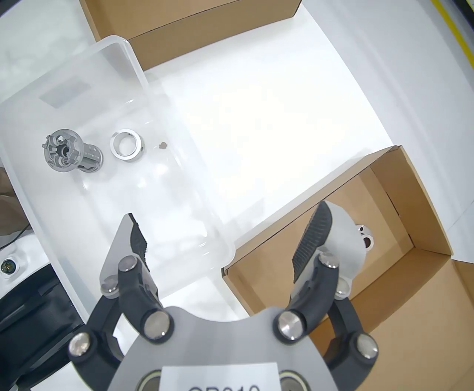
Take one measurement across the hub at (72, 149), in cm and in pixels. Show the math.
Physical size ≈ 5.2 cm
Opposite edges: (72, 170), (73, 131)
Apparent size = √((73 − 72)² + (170 − 131)²) = 39 px
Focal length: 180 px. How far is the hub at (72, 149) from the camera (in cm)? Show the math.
Depth = focal length × physical size / apparent size = 180 × 5.2 / 39 = 24.0 cm
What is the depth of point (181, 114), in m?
0.296
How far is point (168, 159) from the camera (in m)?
0.291
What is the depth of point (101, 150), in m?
0.285
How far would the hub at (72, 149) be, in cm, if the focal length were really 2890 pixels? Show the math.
Depth = focal length × physical size / apparent size = 2890 × 5.2 / 39 = 385.3 cm
